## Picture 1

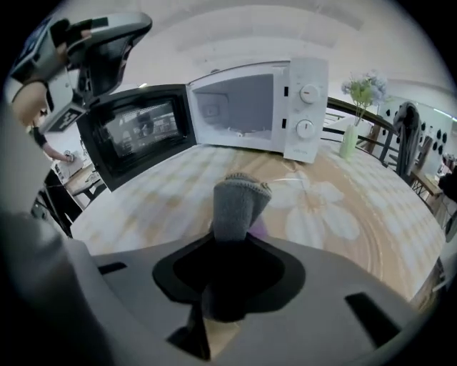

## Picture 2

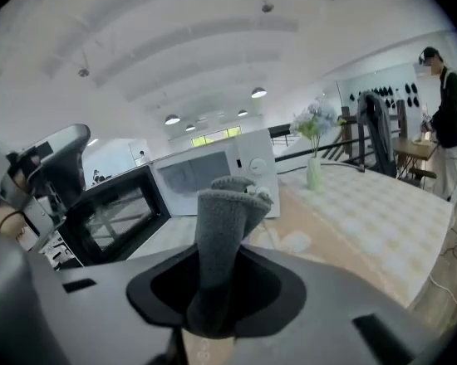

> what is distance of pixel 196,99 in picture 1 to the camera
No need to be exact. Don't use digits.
Thirty-four centimetres.
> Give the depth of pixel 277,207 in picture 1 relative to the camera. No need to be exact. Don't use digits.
Sixteen centimetres.
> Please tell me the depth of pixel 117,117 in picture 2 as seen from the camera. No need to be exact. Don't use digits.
Two hundred ninety-six centimetres.
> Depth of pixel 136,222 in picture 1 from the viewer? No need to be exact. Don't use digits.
Fifteen centimetres.
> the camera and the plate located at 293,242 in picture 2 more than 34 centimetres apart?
No.
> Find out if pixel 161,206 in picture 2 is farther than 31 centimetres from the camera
Yes.
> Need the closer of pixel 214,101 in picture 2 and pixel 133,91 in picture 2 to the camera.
Pixel 133,91 in picture 2.
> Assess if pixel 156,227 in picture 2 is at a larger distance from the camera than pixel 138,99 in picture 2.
No.
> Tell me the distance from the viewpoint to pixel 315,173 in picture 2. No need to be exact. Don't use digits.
Forty-two centimetres.
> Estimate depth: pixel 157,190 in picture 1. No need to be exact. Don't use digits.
Twenty-two centimetres.
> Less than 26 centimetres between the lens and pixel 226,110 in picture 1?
No.
